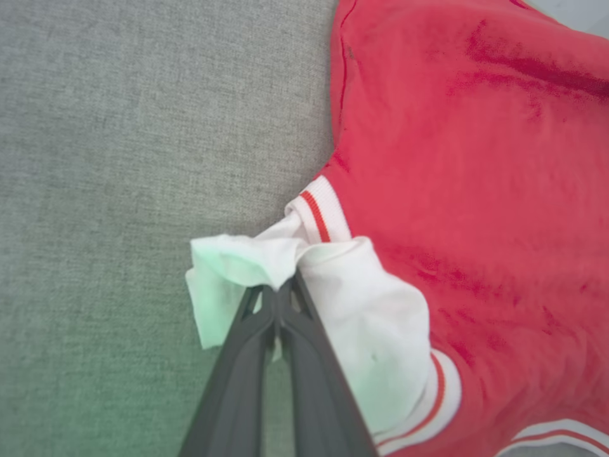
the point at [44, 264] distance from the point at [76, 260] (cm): 0.9
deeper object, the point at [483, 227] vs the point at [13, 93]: point at [483, 227]
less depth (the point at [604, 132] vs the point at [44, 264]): point at [44, 264]
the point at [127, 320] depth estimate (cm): 9.9
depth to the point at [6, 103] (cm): 9.4
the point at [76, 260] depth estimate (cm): 9.4
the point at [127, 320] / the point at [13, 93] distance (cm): 8.9
